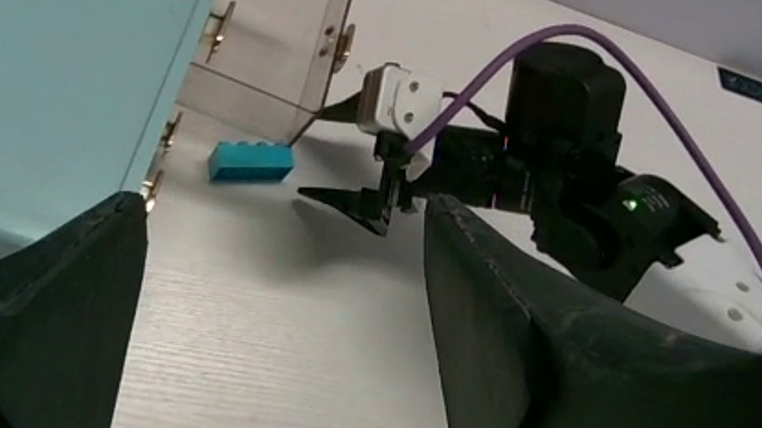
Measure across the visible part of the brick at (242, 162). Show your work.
True size: about 7.0 cm
Edge pixels: (208, 162), (294, 162)
Apparent size = 294 - 208 = 86 px
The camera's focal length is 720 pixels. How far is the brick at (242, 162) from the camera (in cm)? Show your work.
Depth = focal length * true size / apparent size = 720 * 7.0 / 86 = 58.6 cm
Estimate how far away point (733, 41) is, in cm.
85.6
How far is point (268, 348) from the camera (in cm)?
55.1
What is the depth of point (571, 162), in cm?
44.3
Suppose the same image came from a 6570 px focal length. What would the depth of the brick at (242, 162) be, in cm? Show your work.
Depth = focal length * true size / apparent size = 6570 * 7.0 / 86 = 534.8 cm
